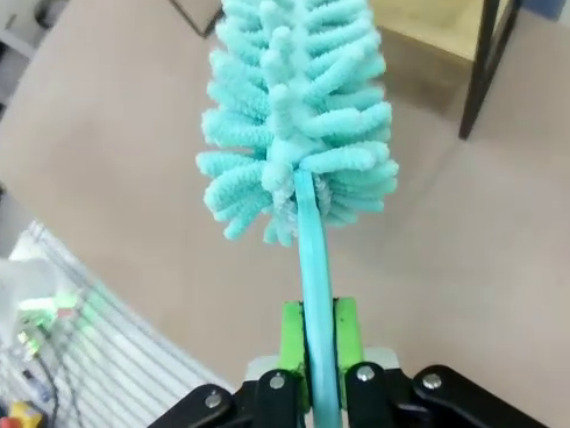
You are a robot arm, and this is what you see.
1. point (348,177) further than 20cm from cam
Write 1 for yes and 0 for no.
0
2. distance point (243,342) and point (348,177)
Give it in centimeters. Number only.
35.7
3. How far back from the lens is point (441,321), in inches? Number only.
16.1
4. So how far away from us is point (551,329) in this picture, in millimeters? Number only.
357
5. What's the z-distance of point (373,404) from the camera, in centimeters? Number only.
8.9
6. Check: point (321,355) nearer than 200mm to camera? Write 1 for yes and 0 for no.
1
